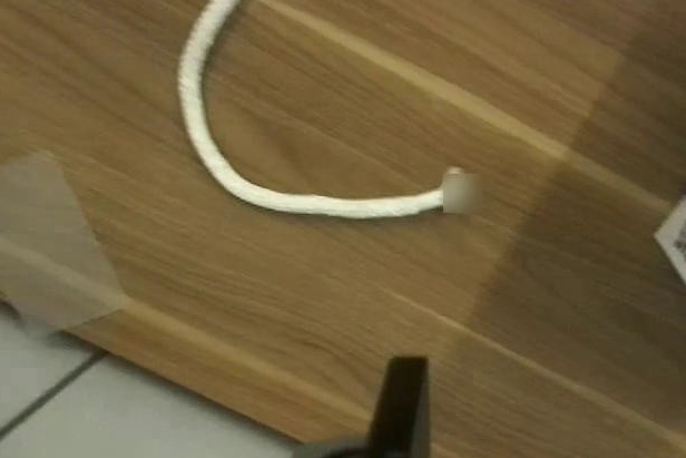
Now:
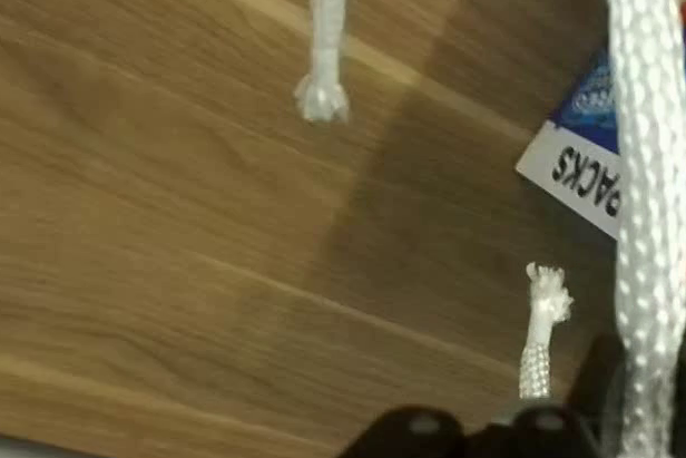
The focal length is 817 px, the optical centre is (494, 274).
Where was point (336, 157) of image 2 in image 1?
[496, 216]
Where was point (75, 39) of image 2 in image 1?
[307, 118]
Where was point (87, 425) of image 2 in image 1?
[295, 414]
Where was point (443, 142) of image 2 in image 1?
[588, 208]
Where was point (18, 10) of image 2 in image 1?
[271, 97]
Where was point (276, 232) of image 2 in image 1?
[444, 275]
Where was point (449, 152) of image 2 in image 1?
[593, 217]
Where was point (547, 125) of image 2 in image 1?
[683, 199]
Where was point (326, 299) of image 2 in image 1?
[482, 336]
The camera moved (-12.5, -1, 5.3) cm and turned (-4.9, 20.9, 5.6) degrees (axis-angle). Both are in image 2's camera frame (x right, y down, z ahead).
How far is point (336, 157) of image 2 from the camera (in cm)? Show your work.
Match in image 1: (496, 216)
Lens distortion: small
With the camera's turn undone = (496, 216) rotated by (4.9, -20.9, -5.6) degrees = (173, 153)
Disparity in x = 173 − 336 = -163 px
Pixels from centre = 173 − 494 = -321 px
Depth = (focal length × move right − pixels from centre × move ahead) / disparity = (817 × (-12.5) − (-321) × 5.3) / (-163) = (-10212.5 − (-1701.3)) / (-163) = -8511.2 / (-163) = 52.2 cm
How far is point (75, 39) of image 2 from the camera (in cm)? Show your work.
Match in image 1: (307, 118)
Lens distortion: small
With the camera's turn undone = (307, 118) rotated by (4.9, -20.9, -5.6) degrees = (-84, 48)
Disparity in x = -84 − 75 = -159 px
Pixels from centre = -84 − 494 = -578 px
Depth = (focal length × move right − pixels from centre × move ahead) / disparity = (817 × (-12.5) − (-578) × 5.3) / (-159) = (-10212.5 − (-3063.4)) / (-159) = -7149.1 / (-159) = 45.0 cm
